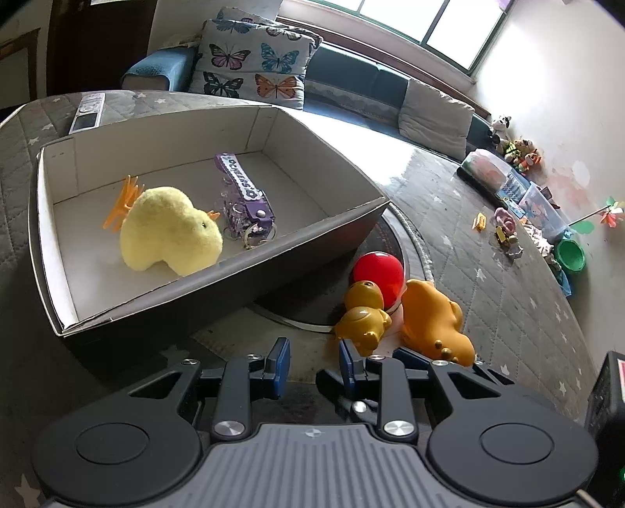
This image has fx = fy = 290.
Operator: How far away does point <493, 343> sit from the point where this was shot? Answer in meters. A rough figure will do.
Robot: Close to 0.30 m.
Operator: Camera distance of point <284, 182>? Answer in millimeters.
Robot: 330 mm from the camera.
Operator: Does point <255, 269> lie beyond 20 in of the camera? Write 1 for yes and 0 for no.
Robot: 0
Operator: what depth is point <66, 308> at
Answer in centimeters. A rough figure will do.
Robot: I'd say 15 cm.
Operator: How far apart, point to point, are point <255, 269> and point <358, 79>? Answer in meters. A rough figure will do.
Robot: Roughly 1.88 m.
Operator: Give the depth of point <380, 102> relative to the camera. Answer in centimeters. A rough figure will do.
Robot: That's 167 cm.
